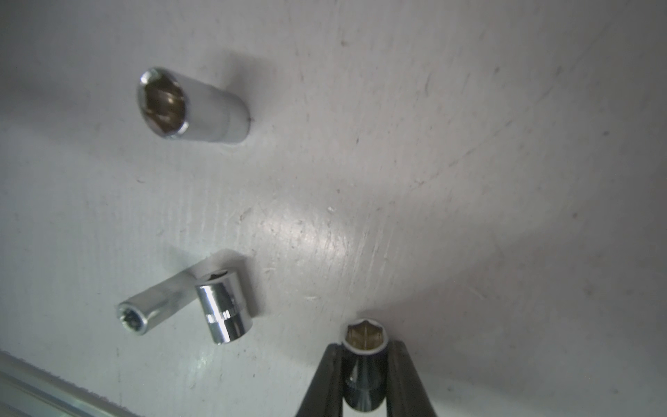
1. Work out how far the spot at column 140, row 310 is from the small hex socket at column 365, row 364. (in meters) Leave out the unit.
0.079
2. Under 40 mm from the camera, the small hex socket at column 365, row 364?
No
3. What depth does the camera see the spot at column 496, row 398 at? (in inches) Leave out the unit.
3.4
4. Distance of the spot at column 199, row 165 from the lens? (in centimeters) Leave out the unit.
9.0
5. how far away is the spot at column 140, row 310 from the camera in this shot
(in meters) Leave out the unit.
0.081
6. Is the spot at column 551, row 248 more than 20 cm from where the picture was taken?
No
